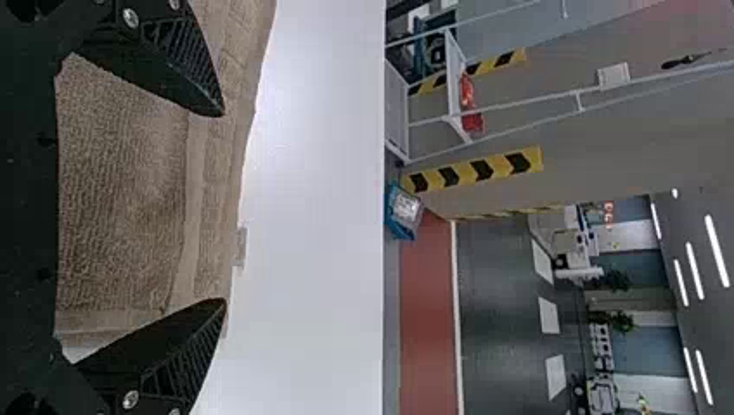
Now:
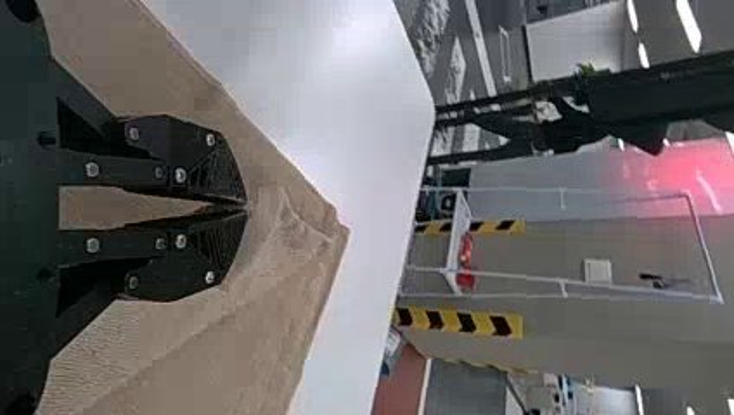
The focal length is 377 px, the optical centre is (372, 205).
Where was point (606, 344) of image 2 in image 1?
[631, 150]
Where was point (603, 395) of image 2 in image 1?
[621, 228]
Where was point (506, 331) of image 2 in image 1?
[524, 165]
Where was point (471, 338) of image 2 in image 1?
[490, 184]
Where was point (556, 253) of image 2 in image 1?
[565, 71]
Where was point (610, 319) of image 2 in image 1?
[632, 121]
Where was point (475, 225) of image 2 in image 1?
[471, 68]
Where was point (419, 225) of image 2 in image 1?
[412, 86]
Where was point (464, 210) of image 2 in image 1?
[456, 53]
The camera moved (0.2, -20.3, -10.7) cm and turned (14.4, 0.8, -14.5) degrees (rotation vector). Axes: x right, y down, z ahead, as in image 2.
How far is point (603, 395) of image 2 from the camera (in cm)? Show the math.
Match in image 1: (621, 228)
Lens distortion: small
Corrected for the turn = (621, 228) rotated by (-14.4, -0.8, 14.5) degrees = (604, 392)
Shift in y = 392 − 395 = -3 px, too small to triangulate
Depth ≈ 1033.3 cm
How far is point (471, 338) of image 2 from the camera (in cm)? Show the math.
Match in image 1: (490, 184)
Lens distortion: small
Corrected for the turn = (490, 184) rotated by (-14.4, -0.8, 14.5) degrees = (477, 309)
Shift in y = 309 − 338 = -29 px
Pixels from centre = 309 − 205 = 104 px
Depth = (focal length × move down − pixels from centre × move ahead) / shift = (377 × (-20.3) − 104 × (-10.7)) / (-29) = (-7653.1 − (-1112.8)) / (-29) = -6540.3 / (-29) = 225.5 cm
